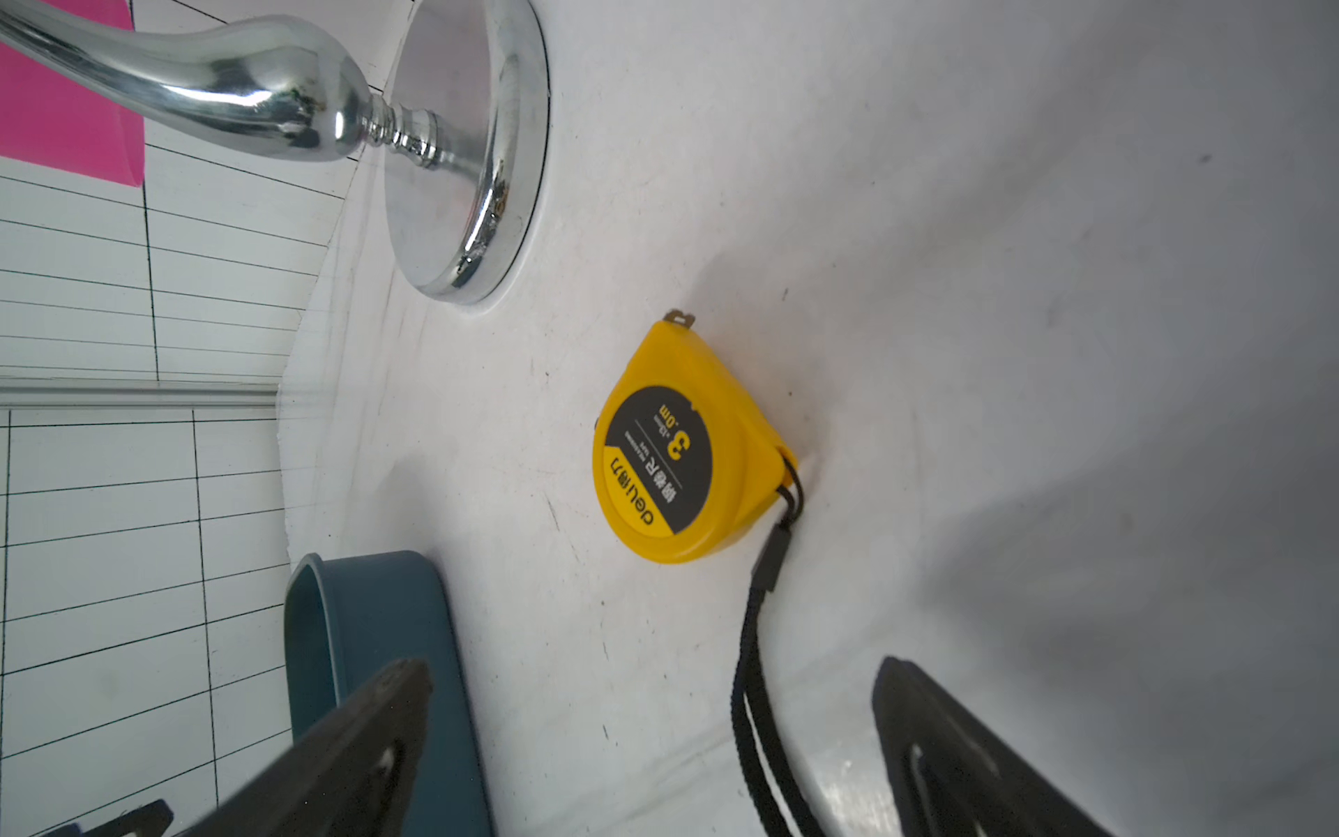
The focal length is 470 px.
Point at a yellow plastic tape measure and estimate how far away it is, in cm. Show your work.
Pixel: (690, 472)
Edges: (620, 378), (736, 537)
Apparent size = √((736 − 620)² + (537 − 378)²) = 197 px
Physical size ≈ 5.4 cm
Depth = focal length × physical size / apparent size = 470 × 5.4 / 197 = 12.9 cm
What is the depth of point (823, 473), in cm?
12.4
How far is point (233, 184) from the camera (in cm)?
42.7
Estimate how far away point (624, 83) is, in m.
0.173
